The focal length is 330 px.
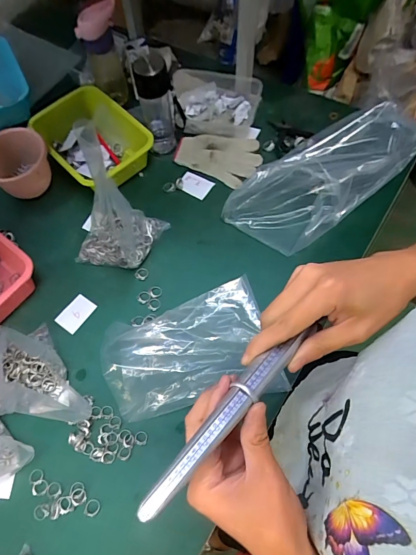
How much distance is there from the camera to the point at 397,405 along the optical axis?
191mm

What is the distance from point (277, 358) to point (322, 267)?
71mm

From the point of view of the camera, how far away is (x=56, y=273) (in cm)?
73.2

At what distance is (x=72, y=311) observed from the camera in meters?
0.682

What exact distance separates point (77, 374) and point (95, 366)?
35mm

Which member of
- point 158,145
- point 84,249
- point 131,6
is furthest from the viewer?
point 131,6

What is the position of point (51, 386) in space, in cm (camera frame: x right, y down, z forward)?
(-28.9, 20.5, 57.5)

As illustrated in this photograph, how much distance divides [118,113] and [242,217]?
16.47 inches

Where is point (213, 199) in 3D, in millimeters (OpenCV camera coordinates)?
(10, -166, 825)

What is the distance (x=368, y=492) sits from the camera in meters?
0.173

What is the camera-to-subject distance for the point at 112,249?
28.20 inches

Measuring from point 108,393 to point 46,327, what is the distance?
196 mm

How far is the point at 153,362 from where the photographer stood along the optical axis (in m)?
0.590

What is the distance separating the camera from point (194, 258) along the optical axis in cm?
74.1

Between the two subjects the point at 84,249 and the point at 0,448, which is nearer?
the point at 0,448

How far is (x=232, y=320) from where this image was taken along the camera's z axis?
0.609 metres

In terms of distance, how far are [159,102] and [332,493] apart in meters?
0.867

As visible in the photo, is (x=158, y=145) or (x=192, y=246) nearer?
(x=192, y=246)

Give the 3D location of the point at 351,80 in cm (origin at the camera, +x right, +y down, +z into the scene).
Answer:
(62.6, -83.2, 170.9)

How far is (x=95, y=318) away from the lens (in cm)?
67.4

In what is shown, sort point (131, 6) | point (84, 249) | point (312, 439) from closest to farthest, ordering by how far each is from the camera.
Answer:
point (312, 439)
point (84, 249)
point (131, 6)

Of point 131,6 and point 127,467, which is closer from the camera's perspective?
point 127,467

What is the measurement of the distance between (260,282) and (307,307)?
1.493ft
